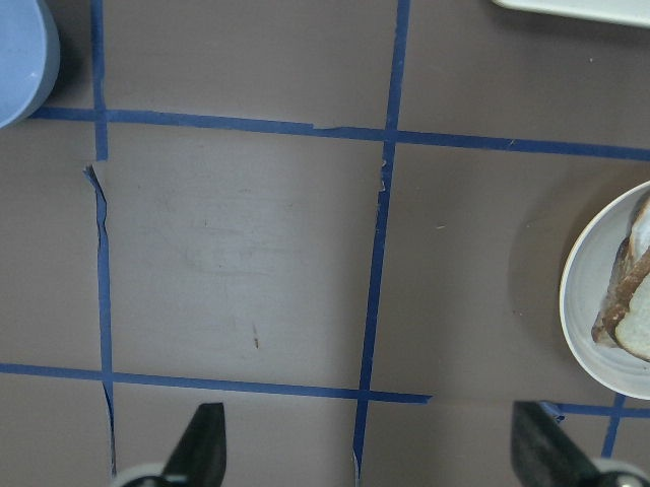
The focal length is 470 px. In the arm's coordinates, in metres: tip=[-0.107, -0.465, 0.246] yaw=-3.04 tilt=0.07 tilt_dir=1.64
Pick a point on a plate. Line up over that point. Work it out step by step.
Plate: at (620, 370)
Going straight down, the gripper lands at: (344, 258)
Error right in the picture ≈ 0.248 m
Error up in the picture ≈ -0.109 m
Picture right, in the arm's axes = (cos(yaw), sin(yaw)) = (cos(-3.04), sin(-3.04)) = (-0.995, -0.101)
Picture up, in the arm's axes = (-sin(yaw), cos(yaw)) = (0.101, -0.995)
Move = error right × picture right + error up × picture up = 0.248 × (-0.995, -0.101) + (-0.109) × (0.101, -0.995) = (-0.258, 0.083) m
New position = tip + move = (-0.107, -0.465) + (-0.258, 0.083) = (-0.365, -0.382) m
Length of the move = √((-0.258)² + 0.083²) = 0.271 m
Lined up to begin with (within 0.02 m)? 0.271 ≥ 0.02, so no
